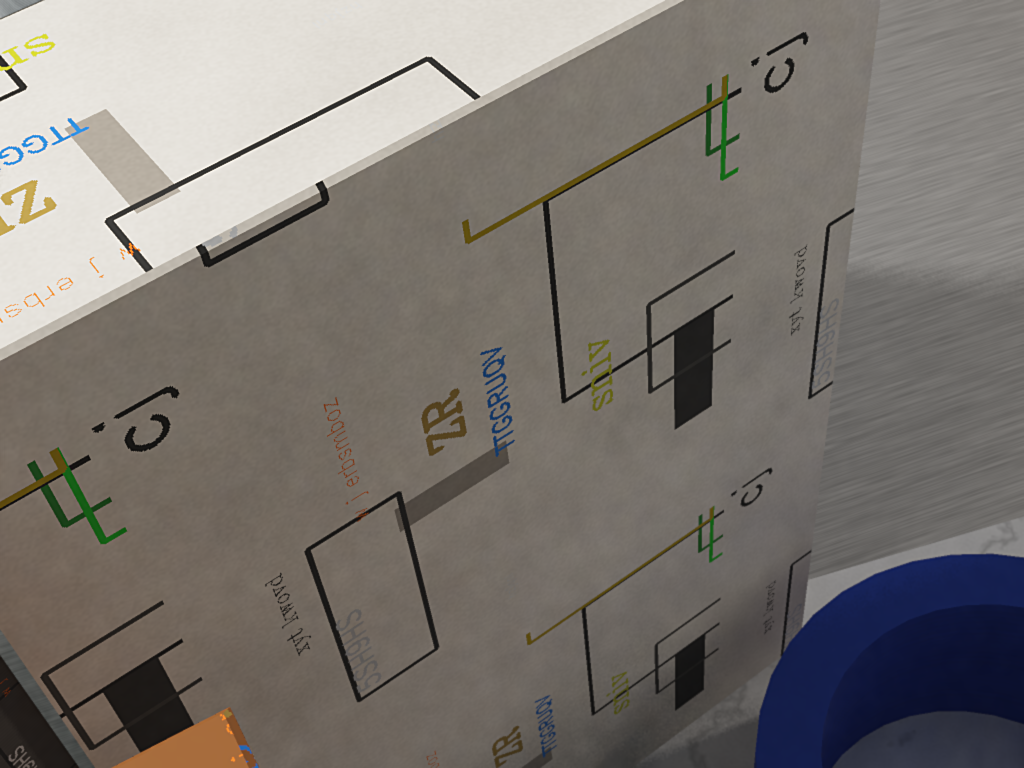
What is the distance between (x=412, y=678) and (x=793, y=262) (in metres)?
0.098

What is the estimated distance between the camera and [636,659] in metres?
0.305

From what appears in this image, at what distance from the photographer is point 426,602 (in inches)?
9.46

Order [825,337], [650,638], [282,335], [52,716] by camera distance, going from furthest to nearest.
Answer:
1. [52,716]
2. [650,638]
3. [825,337]
4. [282,335]

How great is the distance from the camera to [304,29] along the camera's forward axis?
0.627ft

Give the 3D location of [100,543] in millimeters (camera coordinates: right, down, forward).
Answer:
(-53, 20, 184)

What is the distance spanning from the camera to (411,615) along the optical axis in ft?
0.787

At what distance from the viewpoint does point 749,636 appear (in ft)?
1.101

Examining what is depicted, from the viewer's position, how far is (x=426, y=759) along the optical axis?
274mm

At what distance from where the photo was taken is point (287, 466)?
7.76 inches

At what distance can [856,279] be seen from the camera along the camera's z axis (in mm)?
440

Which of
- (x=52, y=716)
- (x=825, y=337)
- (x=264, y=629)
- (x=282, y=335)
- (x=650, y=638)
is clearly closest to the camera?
(x=282, y=335)

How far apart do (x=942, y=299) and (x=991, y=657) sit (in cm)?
14.1

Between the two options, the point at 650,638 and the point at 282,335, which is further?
the point at 650,638

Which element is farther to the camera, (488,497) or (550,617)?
(550,617)

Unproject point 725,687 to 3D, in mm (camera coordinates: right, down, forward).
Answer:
(52, 73, 346)

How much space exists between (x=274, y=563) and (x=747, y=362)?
0.096m

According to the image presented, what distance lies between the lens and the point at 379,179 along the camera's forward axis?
175mm

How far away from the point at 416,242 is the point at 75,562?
0.060 meters

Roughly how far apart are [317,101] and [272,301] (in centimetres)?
2.6

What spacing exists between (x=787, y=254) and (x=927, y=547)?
15.8 centimetres

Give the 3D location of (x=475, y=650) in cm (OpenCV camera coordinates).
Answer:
(-0.7, 4.8, 26.0)

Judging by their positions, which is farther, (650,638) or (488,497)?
(650,638)
